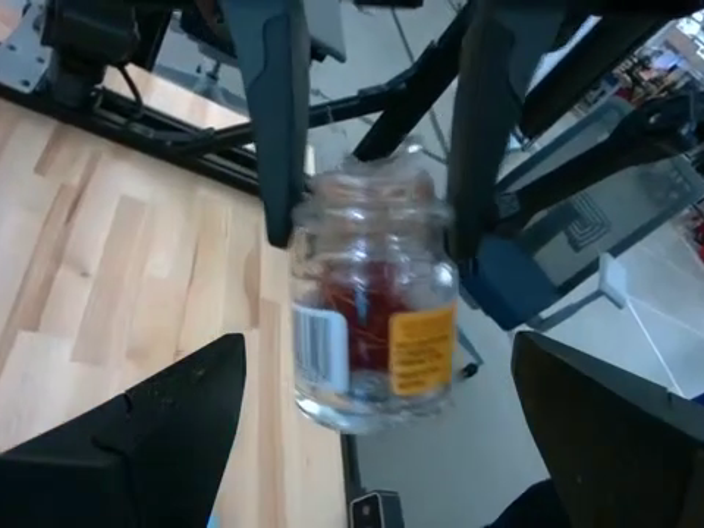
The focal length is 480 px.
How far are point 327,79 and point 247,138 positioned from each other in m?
2.546

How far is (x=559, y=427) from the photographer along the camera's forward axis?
0.089 metres

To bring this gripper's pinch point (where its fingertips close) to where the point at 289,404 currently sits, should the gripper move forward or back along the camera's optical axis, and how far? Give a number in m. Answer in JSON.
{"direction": "forward", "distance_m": 0.387}

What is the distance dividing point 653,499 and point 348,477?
458 millimetres

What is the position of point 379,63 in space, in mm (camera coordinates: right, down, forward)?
(203, -1523, 3628)

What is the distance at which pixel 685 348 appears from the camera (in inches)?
149.63

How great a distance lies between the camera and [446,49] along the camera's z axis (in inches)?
20.92

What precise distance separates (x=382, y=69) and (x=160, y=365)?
355.0 cm

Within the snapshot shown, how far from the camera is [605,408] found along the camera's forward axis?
0.076 meters

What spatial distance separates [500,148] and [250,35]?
0.205ft

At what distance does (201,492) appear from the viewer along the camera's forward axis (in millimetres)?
81

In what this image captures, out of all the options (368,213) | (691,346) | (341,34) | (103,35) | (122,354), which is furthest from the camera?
(691,346)

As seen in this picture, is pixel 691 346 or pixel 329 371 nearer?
pixel 329 371

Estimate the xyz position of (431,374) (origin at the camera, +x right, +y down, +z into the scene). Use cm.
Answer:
(1.8, 2.6, 11.0)

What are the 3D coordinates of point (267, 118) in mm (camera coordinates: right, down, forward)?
(-20, -34, 110)

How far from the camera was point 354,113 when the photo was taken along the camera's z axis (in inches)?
23.45

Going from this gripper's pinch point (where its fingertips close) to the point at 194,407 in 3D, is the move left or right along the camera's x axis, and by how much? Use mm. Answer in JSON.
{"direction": "left", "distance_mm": 33}

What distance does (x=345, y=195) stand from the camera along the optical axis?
108 mm

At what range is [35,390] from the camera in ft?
1.208

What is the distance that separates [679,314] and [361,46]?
3589 millimetres

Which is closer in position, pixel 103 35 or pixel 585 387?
pixel 585 387

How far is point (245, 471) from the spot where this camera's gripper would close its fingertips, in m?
0.374

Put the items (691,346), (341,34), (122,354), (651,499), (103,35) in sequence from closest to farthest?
(651,499), (122,354), (103,35), (341,34), (691,346)

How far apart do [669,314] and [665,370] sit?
1.004 meters

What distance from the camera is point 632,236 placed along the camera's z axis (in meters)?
1.657

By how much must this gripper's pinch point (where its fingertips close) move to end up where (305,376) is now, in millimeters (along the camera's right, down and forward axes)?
(-18, 7, 6)
